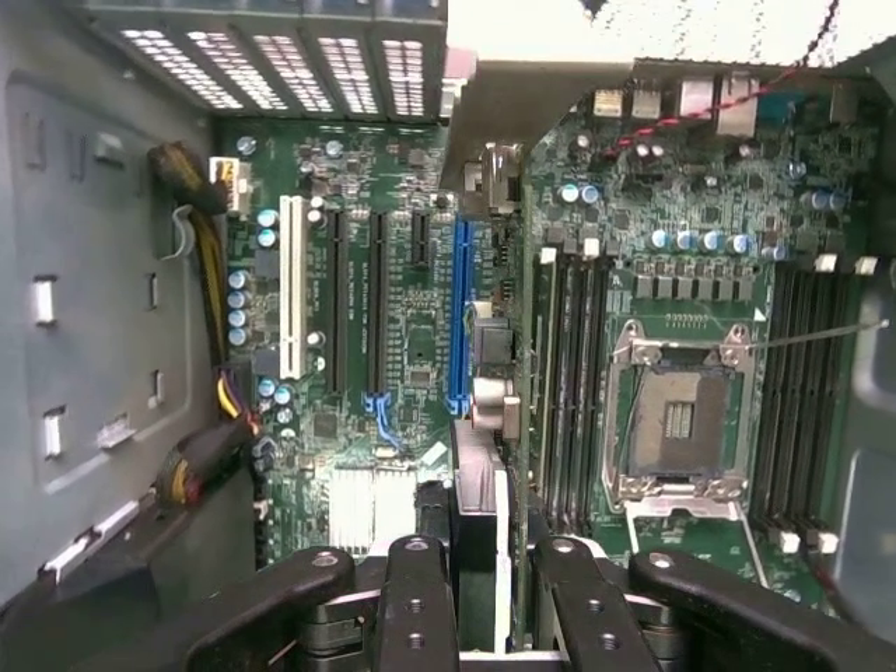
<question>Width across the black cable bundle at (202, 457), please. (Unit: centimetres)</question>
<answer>2.1</answer>
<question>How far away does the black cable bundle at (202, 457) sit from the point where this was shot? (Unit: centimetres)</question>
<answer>21.3</answer>
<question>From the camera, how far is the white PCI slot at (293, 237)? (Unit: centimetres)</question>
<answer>25.6</answer>
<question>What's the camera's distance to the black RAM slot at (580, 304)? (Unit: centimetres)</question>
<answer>27.3</answer>
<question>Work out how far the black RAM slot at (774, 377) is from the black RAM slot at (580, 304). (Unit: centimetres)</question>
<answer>11.0</answer>
